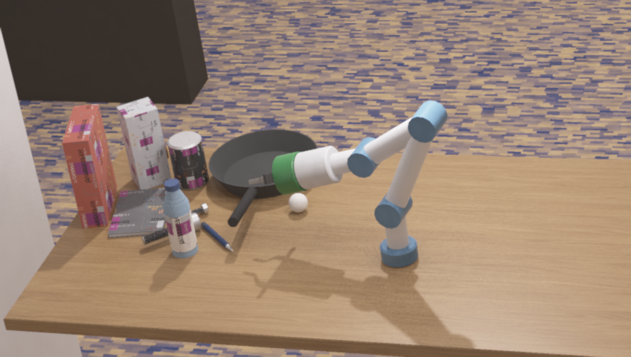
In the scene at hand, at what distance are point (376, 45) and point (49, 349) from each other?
2201mm

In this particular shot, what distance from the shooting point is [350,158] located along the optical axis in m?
3.486

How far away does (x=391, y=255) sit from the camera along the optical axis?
3.522 metres

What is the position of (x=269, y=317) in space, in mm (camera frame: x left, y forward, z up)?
(88, 3451, -268)

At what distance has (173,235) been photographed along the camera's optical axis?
3.644 metres

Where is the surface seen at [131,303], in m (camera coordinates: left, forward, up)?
(0.364, 3.557, -0.247)

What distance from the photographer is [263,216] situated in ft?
12.360

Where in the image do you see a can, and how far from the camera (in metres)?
[188,160], 3.853 metres

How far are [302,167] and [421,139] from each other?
29.4 cm

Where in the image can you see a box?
(144,143)

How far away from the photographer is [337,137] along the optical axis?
18.608 ft

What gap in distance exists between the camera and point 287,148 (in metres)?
3.972

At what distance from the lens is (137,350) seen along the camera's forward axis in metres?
4.839

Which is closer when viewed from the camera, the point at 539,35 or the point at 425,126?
the point at 425,126

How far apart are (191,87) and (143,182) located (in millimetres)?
2091

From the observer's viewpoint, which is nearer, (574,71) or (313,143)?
(313,143)

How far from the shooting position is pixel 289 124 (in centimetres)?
578.6

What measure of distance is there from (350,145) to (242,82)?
2.042 feet

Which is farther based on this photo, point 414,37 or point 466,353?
point 414,37
